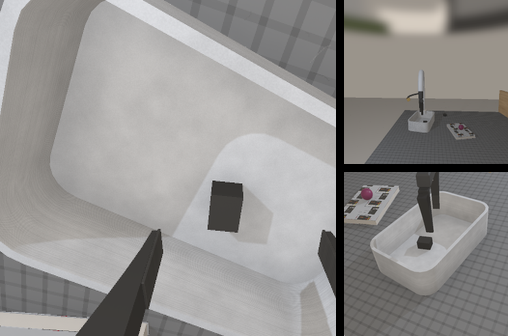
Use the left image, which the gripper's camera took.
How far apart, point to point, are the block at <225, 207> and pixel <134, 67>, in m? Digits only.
0.121
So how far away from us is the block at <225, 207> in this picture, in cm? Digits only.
23.1
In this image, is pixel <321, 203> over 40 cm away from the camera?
Nope.
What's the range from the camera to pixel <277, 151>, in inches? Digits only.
8.9
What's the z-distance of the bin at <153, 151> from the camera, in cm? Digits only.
24.6
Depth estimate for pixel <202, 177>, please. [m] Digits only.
0.248
